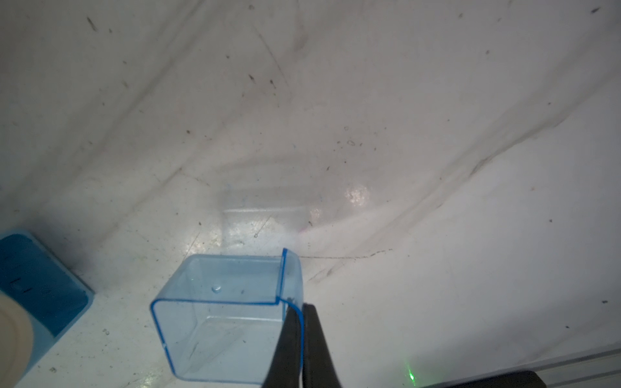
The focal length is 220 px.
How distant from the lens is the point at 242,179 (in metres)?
0.116

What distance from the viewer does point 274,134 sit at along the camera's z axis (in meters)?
0.108

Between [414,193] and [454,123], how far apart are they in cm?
3.8

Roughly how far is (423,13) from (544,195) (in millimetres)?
120

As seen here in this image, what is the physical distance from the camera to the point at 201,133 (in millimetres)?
107

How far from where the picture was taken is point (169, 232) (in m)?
0.125

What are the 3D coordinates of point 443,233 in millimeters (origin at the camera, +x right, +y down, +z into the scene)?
(86, 23, 133)

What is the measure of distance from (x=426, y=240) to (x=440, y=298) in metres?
0.049

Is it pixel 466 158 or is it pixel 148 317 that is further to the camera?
pixel 148 317

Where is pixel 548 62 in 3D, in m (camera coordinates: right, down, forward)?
(0.116, -0.058, 0.102)

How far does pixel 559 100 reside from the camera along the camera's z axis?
0.108 m

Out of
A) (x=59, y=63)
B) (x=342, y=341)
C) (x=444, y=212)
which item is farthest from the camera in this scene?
(x=342, y=341)

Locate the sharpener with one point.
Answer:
[36,286]

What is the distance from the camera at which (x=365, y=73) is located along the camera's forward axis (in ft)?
0.330

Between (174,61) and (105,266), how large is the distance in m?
0.119

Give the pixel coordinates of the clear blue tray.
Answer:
(228, 319)

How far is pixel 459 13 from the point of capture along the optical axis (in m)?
0.094

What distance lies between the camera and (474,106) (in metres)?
0.108

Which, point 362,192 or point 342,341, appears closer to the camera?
point 362,192
